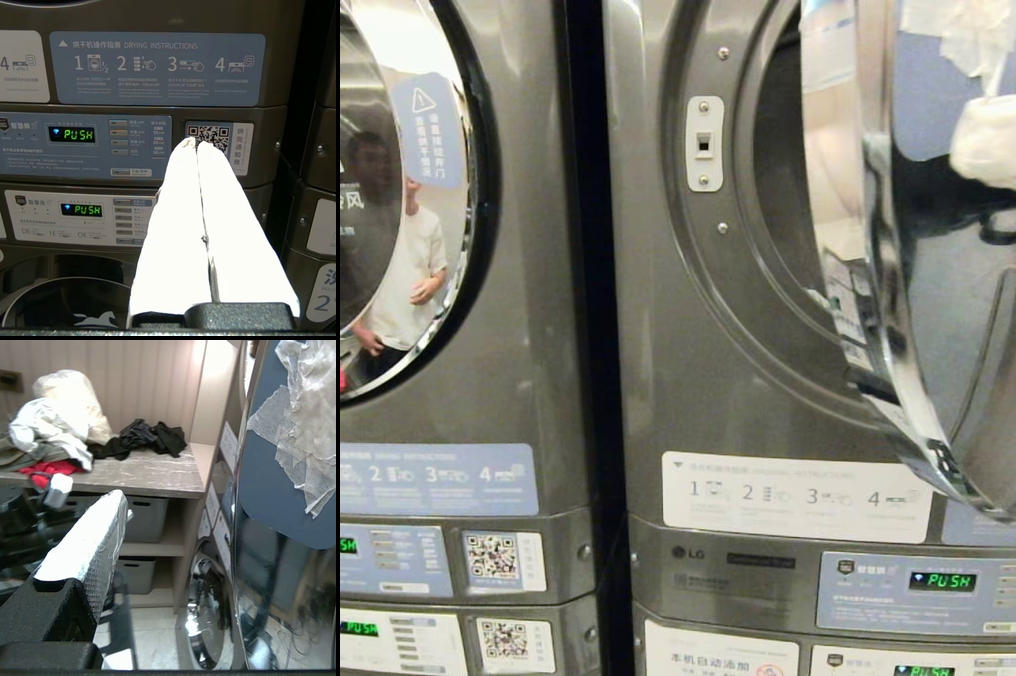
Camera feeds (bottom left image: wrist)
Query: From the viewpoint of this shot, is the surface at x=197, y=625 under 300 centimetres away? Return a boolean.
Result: True
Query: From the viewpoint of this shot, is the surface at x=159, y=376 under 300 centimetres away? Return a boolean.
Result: True
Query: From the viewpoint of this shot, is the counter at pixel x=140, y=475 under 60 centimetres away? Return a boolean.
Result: False
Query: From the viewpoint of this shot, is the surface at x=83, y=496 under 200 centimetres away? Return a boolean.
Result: True
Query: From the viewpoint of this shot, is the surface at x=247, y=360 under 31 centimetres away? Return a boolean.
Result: False
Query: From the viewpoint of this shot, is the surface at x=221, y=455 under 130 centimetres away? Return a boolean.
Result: True
